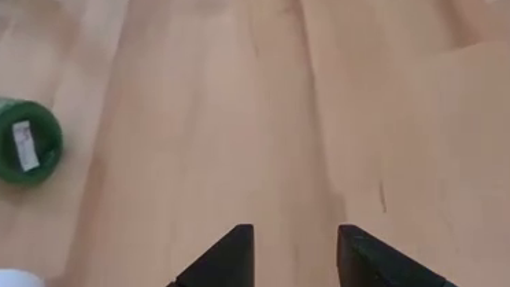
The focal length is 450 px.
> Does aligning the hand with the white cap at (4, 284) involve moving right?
no
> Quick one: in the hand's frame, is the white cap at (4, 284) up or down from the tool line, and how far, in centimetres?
down by 5.8
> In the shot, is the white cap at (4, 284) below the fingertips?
yes
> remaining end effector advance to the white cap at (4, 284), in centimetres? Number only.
6.2
